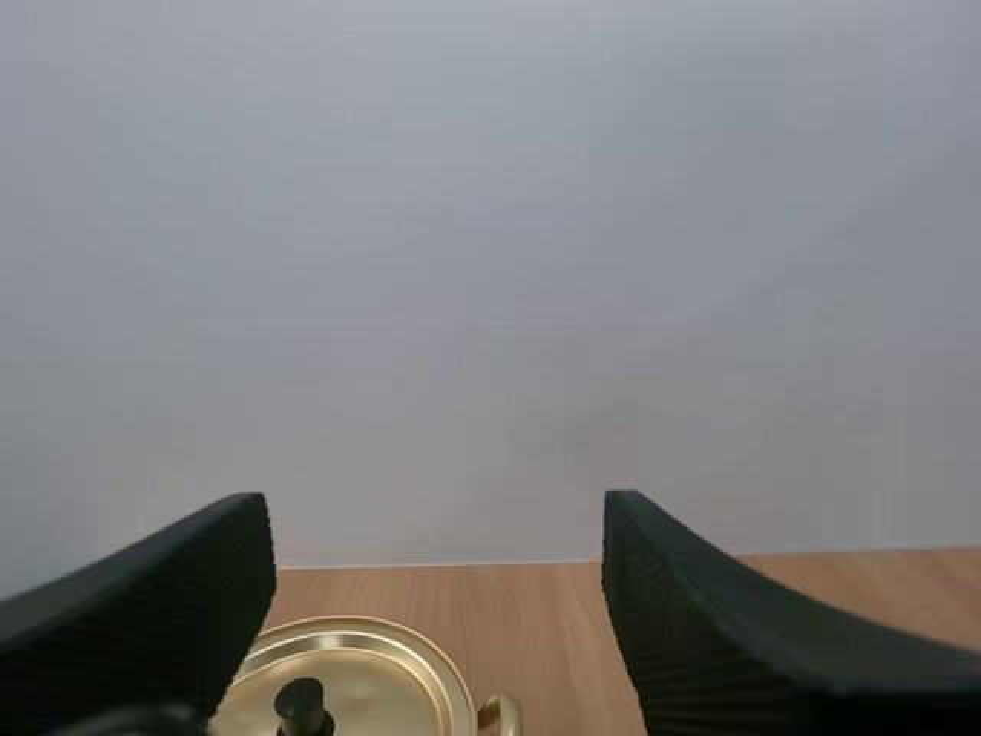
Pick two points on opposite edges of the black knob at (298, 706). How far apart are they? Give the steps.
Physical size ≈ 2.2 cm
Opposite edges: (275, 706), (324, 706)
Size in pixels = 324 - 275 = 49 px
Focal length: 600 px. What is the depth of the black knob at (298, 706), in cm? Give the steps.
Depth = focal length * physical size / size in pixels = 600 * 2.2 / 49 = 26.9 cm
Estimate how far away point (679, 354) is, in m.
0.475
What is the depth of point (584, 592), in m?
0.498
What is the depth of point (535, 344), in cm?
46.8
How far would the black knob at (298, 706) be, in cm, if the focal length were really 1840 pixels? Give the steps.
Depth = focal length * physical size / size in pixels = 1840 * 2.2 / 49 = 82.6 cm
